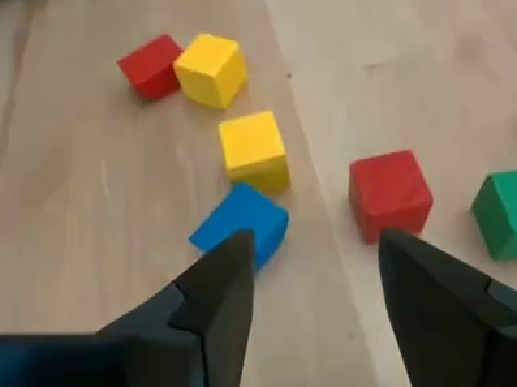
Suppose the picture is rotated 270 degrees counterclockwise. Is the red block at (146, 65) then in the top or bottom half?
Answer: Top.
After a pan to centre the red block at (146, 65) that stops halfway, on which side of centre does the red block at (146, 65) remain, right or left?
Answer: Left.
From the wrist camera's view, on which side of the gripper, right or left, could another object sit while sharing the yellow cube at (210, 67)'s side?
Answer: Left.
